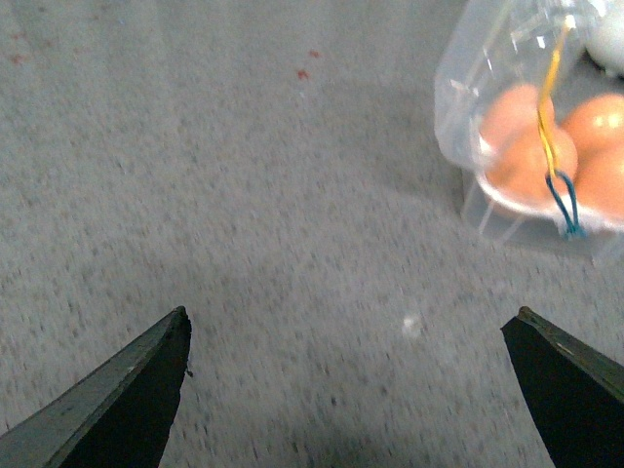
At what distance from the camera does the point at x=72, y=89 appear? It's roughly 311 millimeters from the lens.
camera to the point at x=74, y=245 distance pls The depth is 204 millimeters.
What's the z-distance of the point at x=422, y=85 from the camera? Depth: 351 millimeters.
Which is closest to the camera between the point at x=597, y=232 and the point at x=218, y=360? It's the point at x=218, y=360.
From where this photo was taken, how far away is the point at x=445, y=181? Somewhere near 256 millimeters.
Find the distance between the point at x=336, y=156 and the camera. About 269 millimeters.
